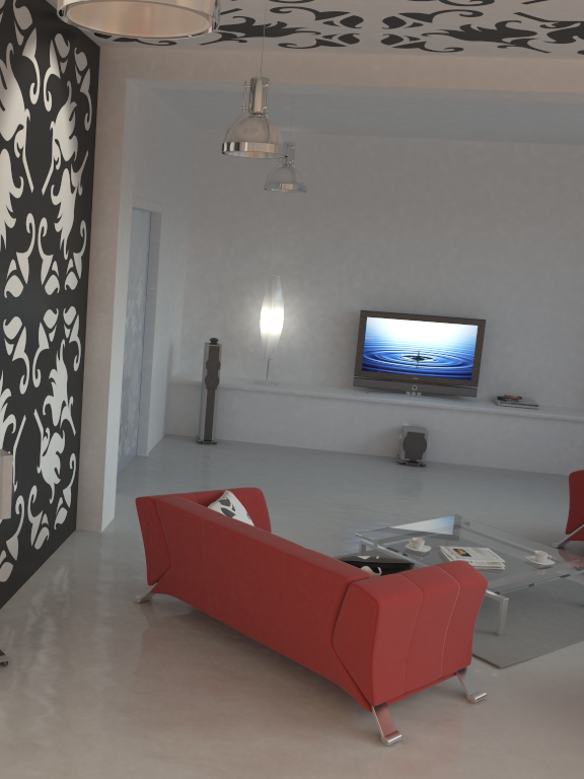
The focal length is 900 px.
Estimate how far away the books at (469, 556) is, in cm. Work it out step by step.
Opposite edges: (442, 555), (503, 559)
Physical size ≈ 39.2 cm
Size in the image = √((503 − 442)² + (559 − 555)²) = 61 px
Depth = focal length × physical size / size in the image = 900 × 39.2 / 61 = 578.4 cm
